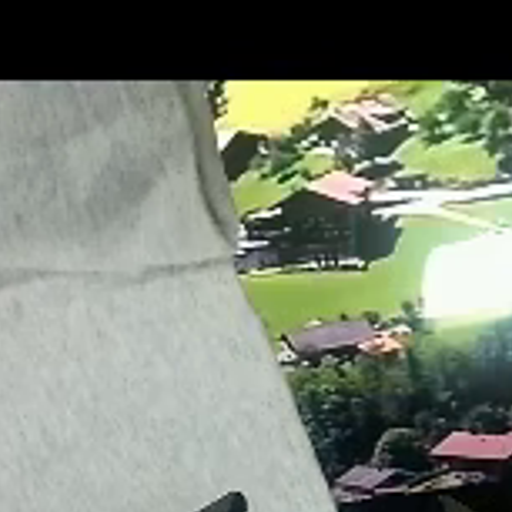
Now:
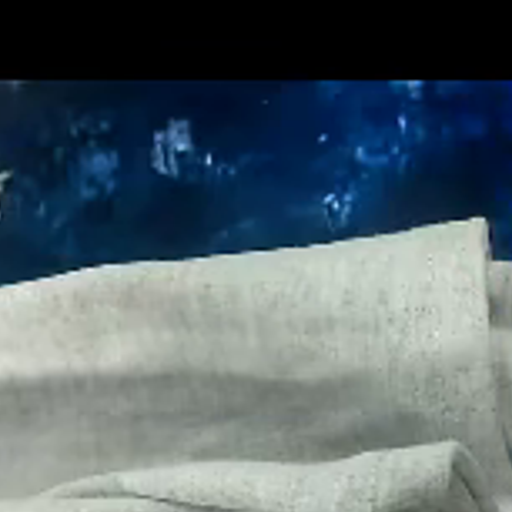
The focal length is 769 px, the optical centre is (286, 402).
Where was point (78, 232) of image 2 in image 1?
out of view
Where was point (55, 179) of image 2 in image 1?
out of view
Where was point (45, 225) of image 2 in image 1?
out of view
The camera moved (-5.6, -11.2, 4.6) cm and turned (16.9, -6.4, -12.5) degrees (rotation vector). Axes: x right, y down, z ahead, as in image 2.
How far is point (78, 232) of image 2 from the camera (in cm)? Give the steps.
In image 1: out of view, so can't triangulate
Estimated depth ≈ 25.2 cm
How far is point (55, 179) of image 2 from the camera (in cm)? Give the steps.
In image 1: out of view, so can't triangulate
Estimated depth ≈ 25.1 cm
